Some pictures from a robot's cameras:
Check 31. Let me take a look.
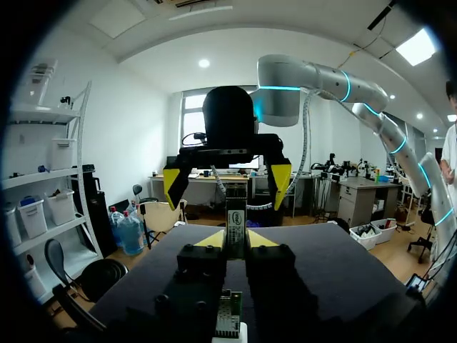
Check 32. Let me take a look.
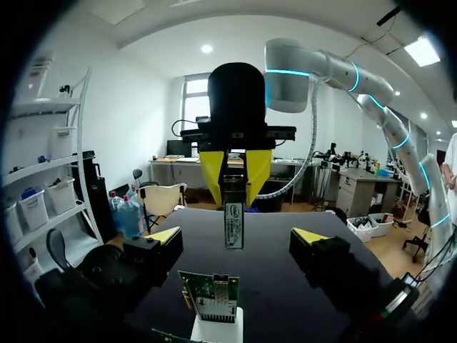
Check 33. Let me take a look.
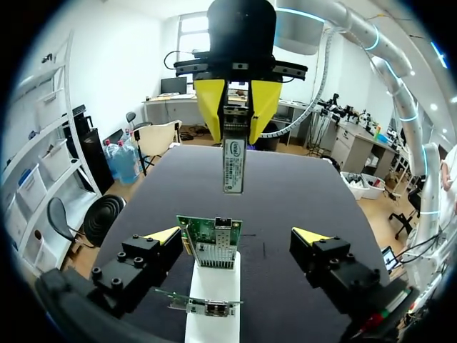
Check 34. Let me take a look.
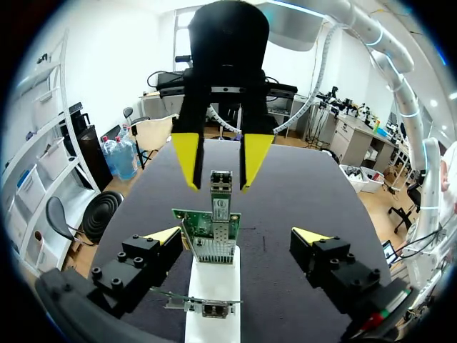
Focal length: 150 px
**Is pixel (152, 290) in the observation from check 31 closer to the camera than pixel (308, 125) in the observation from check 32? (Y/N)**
Y

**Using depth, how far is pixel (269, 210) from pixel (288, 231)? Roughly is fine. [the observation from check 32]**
roughly 1.8 meters

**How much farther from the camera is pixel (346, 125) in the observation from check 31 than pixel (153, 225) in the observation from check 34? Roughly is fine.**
2.0 meters

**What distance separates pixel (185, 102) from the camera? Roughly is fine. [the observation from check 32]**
roughly 2.9 meters

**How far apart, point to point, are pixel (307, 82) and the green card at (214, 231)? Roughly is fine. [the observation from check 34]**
roughly 3.0 meters

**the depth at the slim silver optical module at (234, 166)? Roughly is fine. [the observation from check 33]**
roughly 0.1 meters

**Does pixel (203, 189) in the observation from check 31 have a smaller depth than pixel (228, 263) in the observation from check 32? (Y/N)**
N

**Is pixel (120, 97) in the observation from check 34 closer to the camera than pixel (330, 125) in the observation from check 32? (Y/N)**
Y

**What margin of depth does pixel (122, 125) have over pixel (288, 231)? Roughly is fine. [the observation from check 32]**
roughly 1.3 meters

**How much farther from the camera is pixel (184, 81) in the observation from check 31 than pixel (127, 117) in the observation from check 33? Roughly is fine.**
0.8 meters

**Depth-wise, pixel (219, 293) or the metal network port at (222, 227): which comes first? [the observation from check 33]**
the metal network port at (222, 227)

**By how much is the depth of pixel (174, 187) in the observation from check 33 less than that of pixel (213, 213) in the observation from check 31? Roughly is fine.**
2.5 meters

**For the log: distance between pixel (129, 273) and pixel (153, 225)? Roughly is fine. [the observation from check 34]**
roughly 0.3 meters

